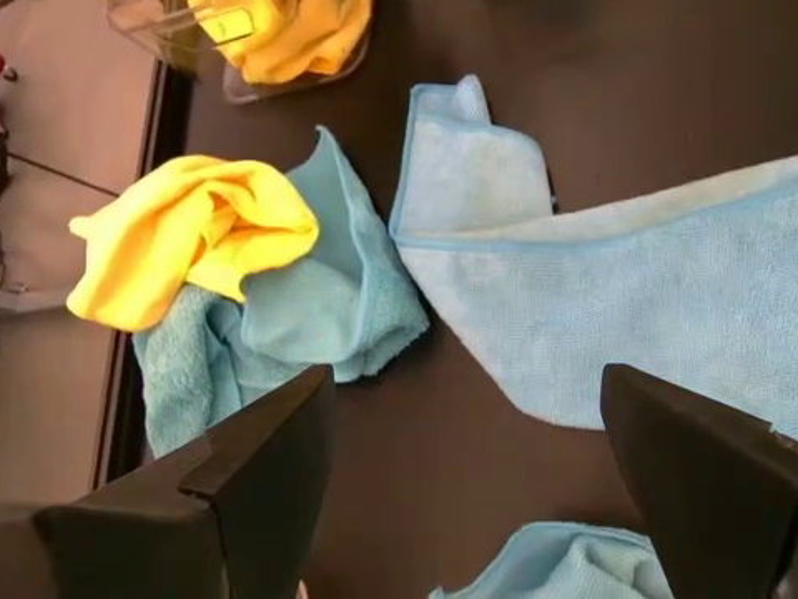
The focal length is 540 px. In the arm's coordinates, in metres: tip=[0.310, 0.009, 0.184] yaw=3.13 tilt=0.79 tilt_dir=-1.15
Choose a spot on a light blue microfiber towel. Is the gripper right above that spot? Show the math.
Light blue microfiber towel: at (687, 282)
Where the gripper would land: (586, 459)
Gap right in the picture ≈ 0.058 m
Gap up in the picture ≈ 0.079 m
Picture right, in the arm's axes = (cos(yaw), sin(yaw)) = (cos(3.13), sin(3.13)) = (-1.000, 0.012)
Picture up, in the arm's axes = (-sin(yaw), cos(yaw)) = (-0.012, -1.000)
Move = gap right × picture right + gap up × picture up = 0.058 × (-1.000, 0.012) + 0.079 × (-0.012, -1.000) = (-0.059, -0.078) m
Target = tip + move = (0.310, 0.009) + (-0.059, -0.078) = (0.251, -0.069) m
Distance to move = √((-0.059)² + (-0.078)²) = 0.098 m
Lined up (within 0.02 m)? 0.098 ≥ 0.02, so no
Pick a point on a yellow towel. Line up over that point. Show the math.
Yellow towel: at (210, 223)
Where the gripper would land: (586, 459)
Gap right in the picture ≈ -0.212 m
Gap up in the picture ≈ 0.149 m
Picture right, in the arm's axes = (cos(yaw), sin(yaw)) = (cos(3.13), sin(3.13)) = (-1.000, 0.012)
Picture up, in the arm's axes = (-sin(yaw), cos(yaw)) = (-0.012, -1.000)
Move = gap right × picture right + gap up × picture up = -0.212 × (-1.000, 0.012) + 0.149 × (-0.012, -1.000) = (0.210, -0.152) m
Target = tip + move = (0.310, 0.009) + (0.210, -0.152) = (0.520, -0.143) m
Distance to move = √(0.210² + (-0.152)²) = 0.259 m
Lined up already (within 0.02 m)? 0.259 ≥ 0.02, so no
